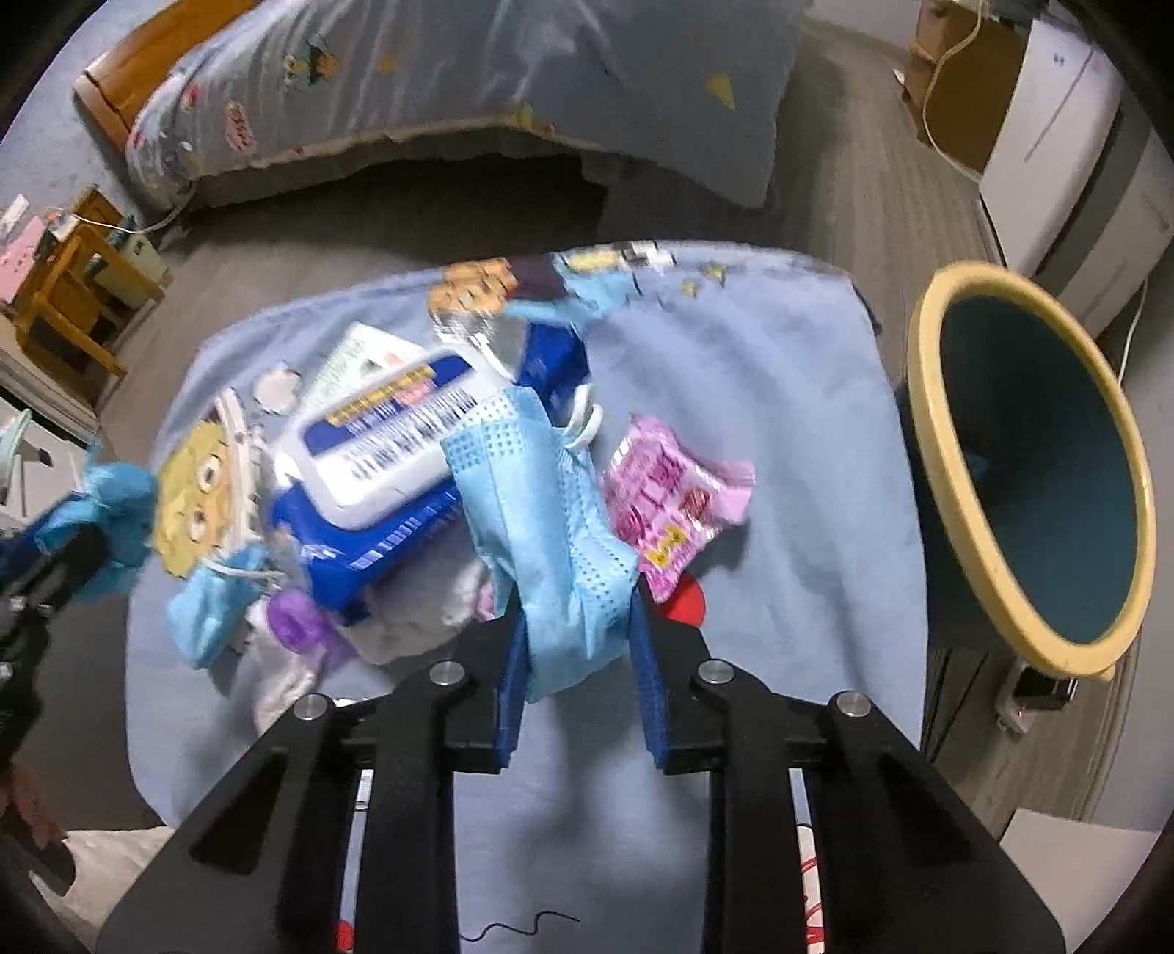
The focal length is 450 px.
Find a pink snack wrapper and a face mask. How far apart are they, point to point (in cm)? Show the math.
Pink snack wrapper: at (666, 498), depth ≈ 16.9 cm
Face mask: at (527, 485), depth ≈ 11.1 cm
Difference in the image plane ≈ 4.6 cm
Depth difference = 16.9 - 11.1 = 5.8 cm
Straight-line distance = √(difference in the image plane² + depth difference²) = √(4.6² + 5.8²) = 7.4 cm
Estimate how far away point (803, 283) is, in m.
0.216
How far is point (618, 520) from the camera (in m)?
0.172
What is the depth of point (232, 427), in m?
0.248
